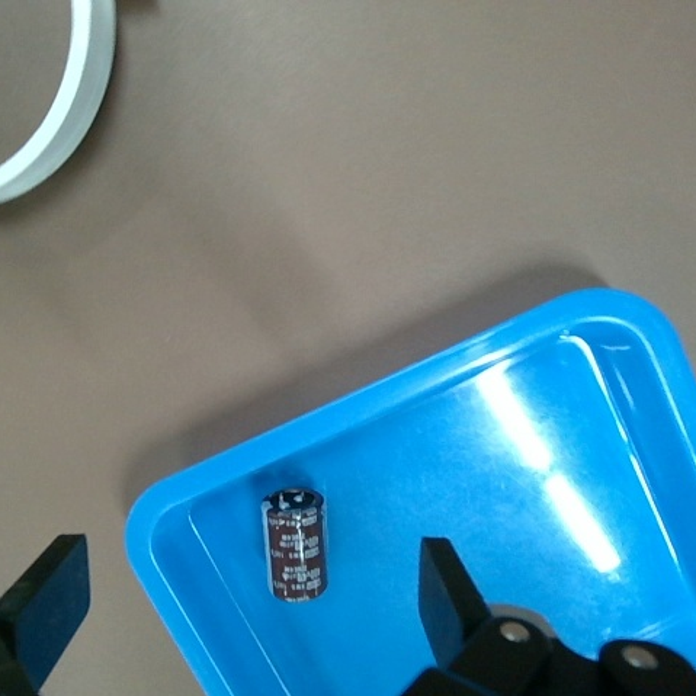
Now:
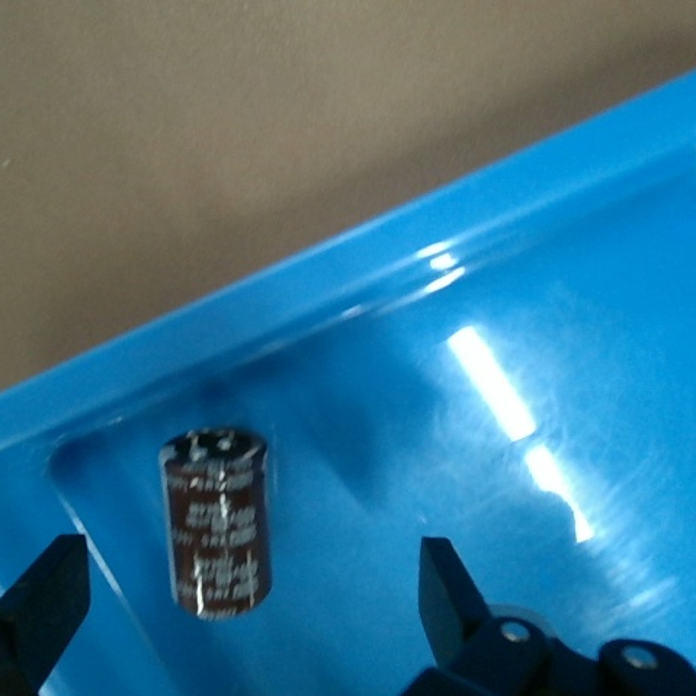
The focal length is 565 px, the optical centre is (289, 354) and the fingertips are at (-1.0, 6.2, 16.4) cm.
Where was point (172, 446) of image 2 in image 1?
[268, 501]
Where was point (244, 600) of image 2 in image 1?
[313, 591]
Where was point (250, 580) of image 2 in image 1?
[316, 579]
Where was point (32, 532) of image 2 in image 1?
[186, 555]
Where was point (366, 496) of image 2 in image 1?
[384, 528]
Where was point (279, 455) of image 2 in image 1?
[330, 504]
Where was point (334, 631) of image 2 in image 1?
[368, 613]
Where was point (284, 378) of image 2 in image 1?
[332, 459]
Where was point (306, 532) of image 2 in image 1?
[348, 551]
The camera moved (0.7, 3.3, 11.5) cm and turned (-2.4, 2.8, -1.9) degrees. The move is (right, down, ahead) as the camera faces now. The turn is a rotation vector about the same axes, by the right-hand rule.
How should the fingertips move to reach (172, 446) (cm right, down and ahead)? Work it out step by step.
Same point in image 1: (268, 501)
Lens distortion: small
With the camera's turn undone = (268, 501) rotated by (2.4, -2.8, 1.9) degrees = (236, 475)
Parallax in x = 236 - 172 = 64 px
Pixels from centre = 236 - 289 = -53 px
Depth = (focal length * move right - pixels from centre * move ahead) / parallax = (565 * 0.7 - (-53) * 11.5) / 64 = (395.5 - (-609.5)) / 64 = 1005 / 64 = 15.7 cm
Right of the camera = (x - centre x) * depth / focal length = (172 - 289) * 15.7 / 565 = -3.3 cm
Down from the camera = (y - centre y) * depth / focal length = (446 - 354) * 15.7 / 565 = 2.6 cm
Offset = (right, down, depth) - fingertips = (-3.3, 2.6, 15.7) - (-1.0, 6.2, 16.4) = (-2.3, -3.6, -0.7) cm
If I closed now, would that point be between the fingertips? no
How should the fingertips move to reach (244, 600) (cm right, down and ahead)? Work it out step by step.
Same point in image 1: (313, 591)
Lens distortion: small
With the camera's turn undone = (313, 591) rotated by (2.4, -2.8, 1.9) degrees = (278, 564)
Parallax in y = 564 - 600 = -36 px
Pixels from centre = 564 - 354 = 210 px
Depth = (focal length * move down - pixels from centre * move ahead) / parallax = (565 * 3.3 - 210 * 11.5) / (-36) = (1864.5 - 2415) / (-36) = -550.5 / (-36) = 15.3 cm
Right of the camera = (x - centre x) * depth / focal length = (244 - 289) * 15.3 / 565 = -1.2 cm
Down from the camera = (y - centre y) * depth / focal length = (600 - 354) * 15.3 / 565 = 6.7 cm
Offset = (right, down, depth) - fingertips = (-1.2, 6.7, 15.3) - (-1.0, 6.2, 16.4) = (-0.2, 0.5, -1.1) cm
If I closed now, would that point be between the fingertips? yes
